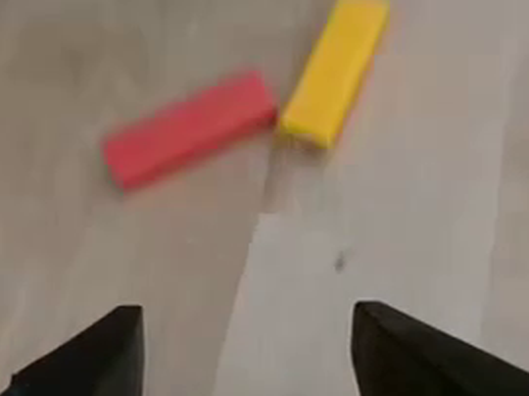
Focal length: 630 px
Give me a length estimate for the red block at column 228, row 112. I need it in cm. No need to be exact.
8 centimetres
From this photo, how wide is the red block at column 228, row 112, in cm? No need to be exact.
3 centimetres
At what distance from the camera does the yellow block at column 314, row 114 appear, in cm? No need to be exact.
26 centimetres
